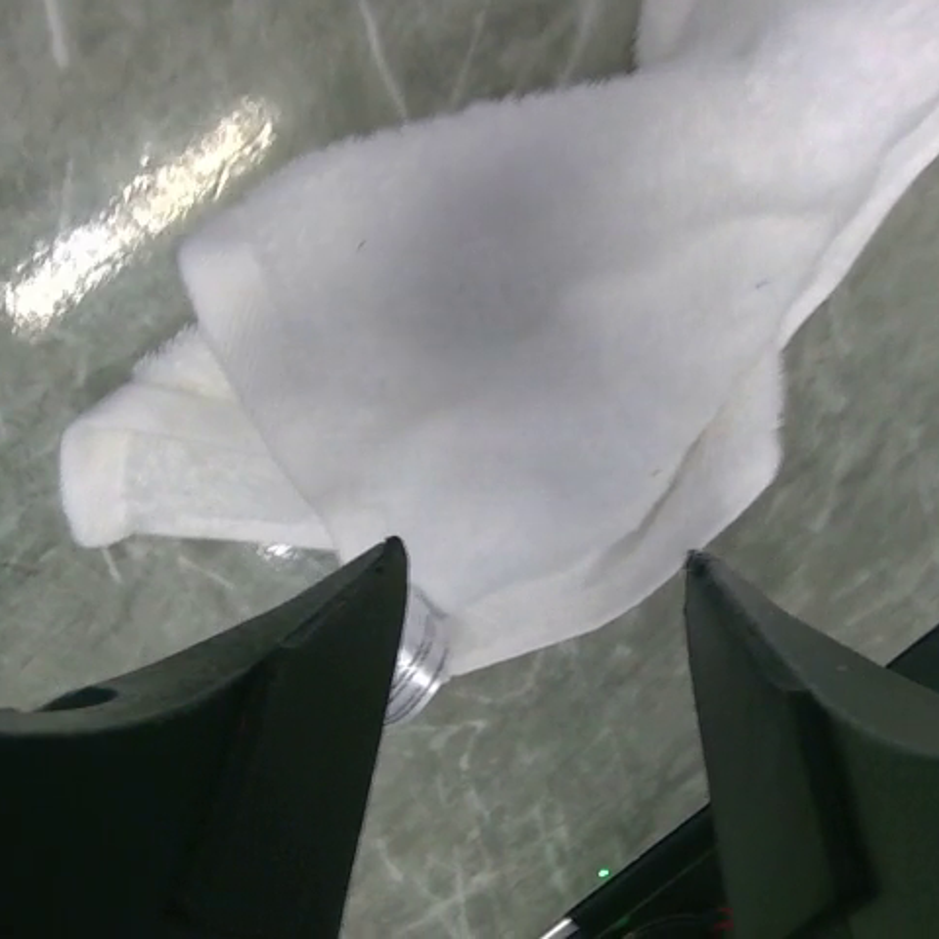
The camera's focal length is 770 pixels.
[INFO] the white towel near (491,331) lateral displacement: 2.1 cm left
